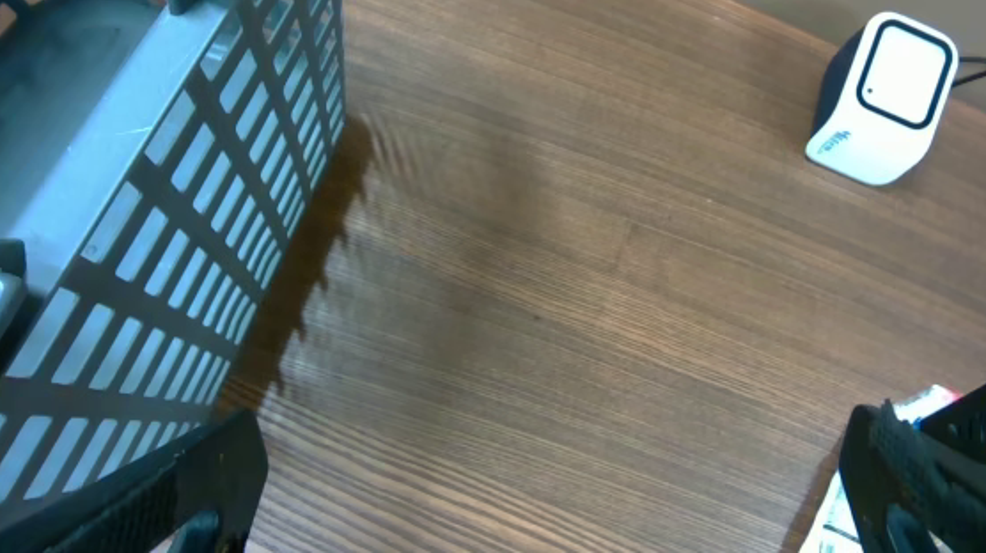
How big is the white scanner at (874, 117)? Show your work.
Real size: about 14.2 cm
Endpoints: (854, 177), (909, 18)
Apparent size = sqrt((909 - 854)^2 + (177 - 18)^2) = 168 px
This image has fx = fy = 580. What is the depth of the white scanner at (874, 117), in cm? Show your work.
Depth = focal length * real size / apparent size = 580 * 14.2 / 168 = 49.0 cm
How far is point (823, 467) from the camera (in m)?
0.436
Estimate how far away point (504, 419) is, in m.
0.404
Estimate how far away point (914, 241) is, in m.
0.524
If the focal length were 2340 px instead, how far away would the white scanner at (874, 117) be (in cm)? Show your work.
Depth = focal length * real size / apparent size = 2340 * 14.2 / 168 = 197.8 cm
